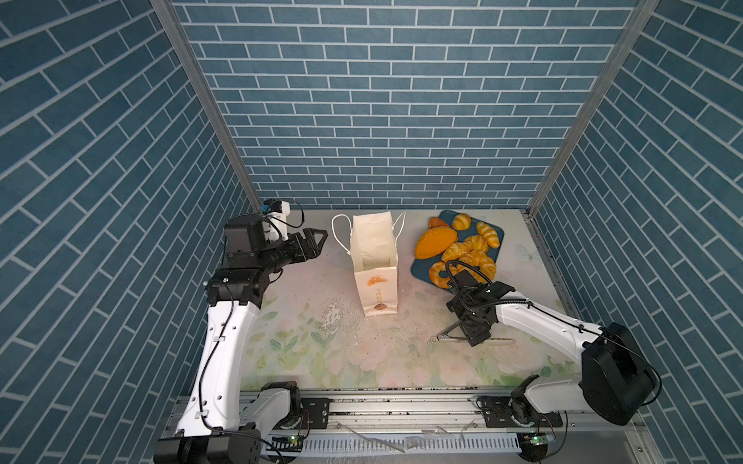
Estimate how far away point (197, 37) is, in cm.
78.7
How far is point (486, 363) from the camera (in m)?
0.841
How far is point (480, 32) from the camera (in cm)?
77.4
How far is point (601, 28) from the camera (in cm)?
77.4
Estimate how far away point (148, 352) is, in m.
0.682
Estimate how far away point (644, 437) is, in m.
0.729
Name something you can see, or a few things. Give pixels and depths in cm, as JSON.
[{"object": "large orange oval bread", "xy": [432, 242], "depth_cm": 104.9}, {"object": "small croissant beside pretzel", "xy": [477, 241], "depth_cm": 107.9}, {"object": "white printed paper bag", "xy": [374, 241], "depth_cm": 96.1}, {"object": "brown bread piece top", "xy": [433, 222], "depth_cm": 116.7}, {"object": "small round croissant top", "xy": [461, 221], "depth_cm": 115.7}, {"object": "dark blue tray", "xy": [481, 235], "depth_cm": 111.5}]
